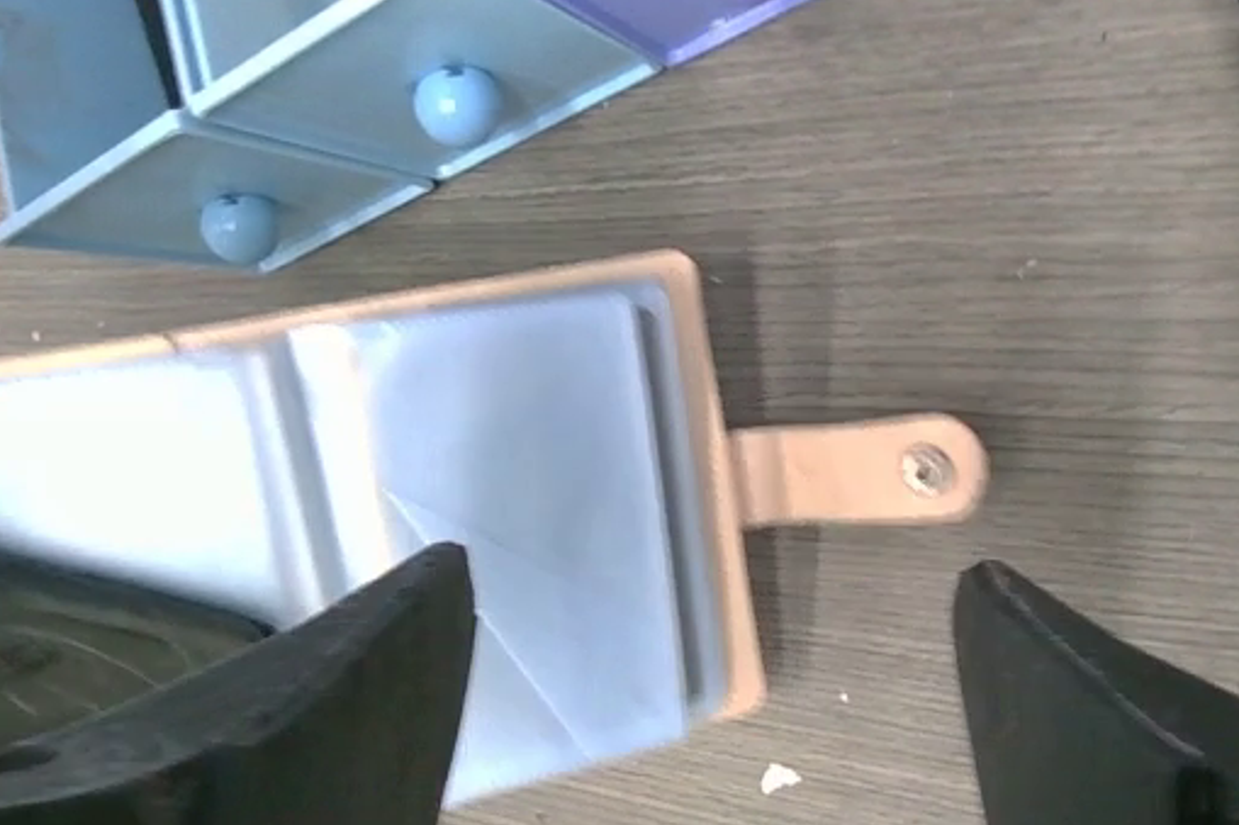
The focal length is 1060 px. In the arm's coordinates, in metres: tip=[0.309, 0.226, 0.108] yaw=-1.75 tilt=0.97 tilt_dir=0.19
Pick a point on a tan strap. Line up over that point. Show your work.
Tan strap: at (882, 470)
Spot straight below the gripper: (917, 539)
Error right in the image ≈ -0.004 m
Error up in the image ≈ 0.016 m
Image right, in the arm's axes = (cos(yaw), sin(yaw)) = (cos(-1.75), sin(-1.75)) = (-0.178, -0.984)
Image up, in the arm's axes = (-sin(yaw), cos(yaw)) = (0.984, -0.178)
Move = error right × image right + error up × image up = -0.004 × (-0.178, -0.984) + 0.016 × (0.984, -0.178) = (0.016, 0.001) m
Target = tip + move = (0.309, 0.226) + (0.016, 0.001) = (0.325, 0.227) m
Length of the move = √(0.016² + 0.001²) = 0.016 m
Lined up before moving (within 0.02 m)? 0.016 < 0.02, so yes
